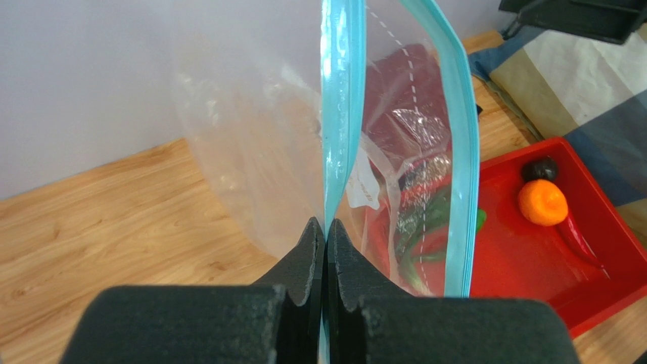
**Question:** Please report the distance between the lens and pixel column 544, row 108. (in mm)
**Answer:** 650 mm.

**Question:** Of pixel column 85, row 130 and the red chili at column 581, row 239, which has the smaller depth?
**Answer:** Pixel column 85, row 130.

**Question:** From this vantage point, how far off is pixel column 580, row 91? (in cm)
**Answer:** 59.2 cm.

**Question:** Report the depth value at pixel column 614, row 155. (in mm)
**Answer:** 576 mm.

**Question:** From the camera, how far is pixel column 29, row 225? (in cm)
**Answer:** 49.5 cm.

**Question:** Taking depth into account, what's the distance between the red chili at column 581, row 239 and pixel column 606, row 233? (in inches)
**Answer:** 1.5 in.

